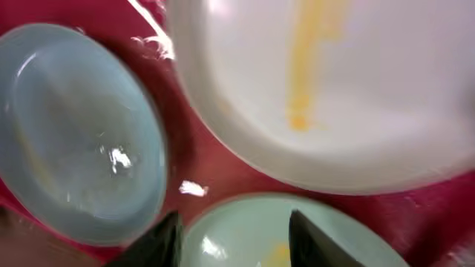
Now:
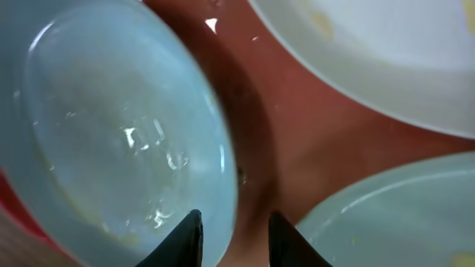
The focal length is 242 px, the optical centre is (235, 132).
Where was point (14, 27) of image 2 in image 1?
[42, 78]
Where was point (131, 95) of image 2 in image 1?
[140, 117]
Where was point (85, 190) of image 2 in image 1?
[104, 199]
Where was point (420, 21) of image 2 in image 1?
[316, 52]
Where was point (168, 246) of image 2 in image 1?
on the gripper
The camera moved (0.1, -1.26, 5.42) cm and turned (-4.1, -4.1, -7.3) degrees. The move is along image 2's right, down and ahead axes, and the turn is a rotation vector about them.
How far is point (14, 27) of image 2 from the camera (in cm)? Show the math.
Match in image 1: (42, 78)
Lens distortion: small
Without the rotation = (42, 78) rotated by (4.1, 4.1, 7.3) degrees = (74, 40)
Parallax in x = 74 - 14 = 60 px
Pixels from centre = 74 - 235 = -161 px
Depth = (focal length * move right - pixels from centre * move ahead) / parallax = (242 * 0.1 - (-161) * 5.42) / 60 = (24.2 - (-872.62)) / 60 = 896.82 / 60 = 14.9 cm
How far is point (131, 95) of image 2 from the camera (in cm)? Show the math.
Match in image 1: (140, 117)
Lens distortion: small
Without the rotation = (140, 117) rotated by (4.1, 4.1, 7.3) degrees = (162, 89)
Parallax in x = 162 - 131 = 31 px
Pixels from centre = 162 - 235 = -73 px
Depth = (focal length * move right - pixels from centre * move ahead) / parallax = (242 * 0.1 - (-73) * 5.42) / 31 = (24.2 - (-395.66)) / 31 = 419.86 / 31 = 13.5 cm
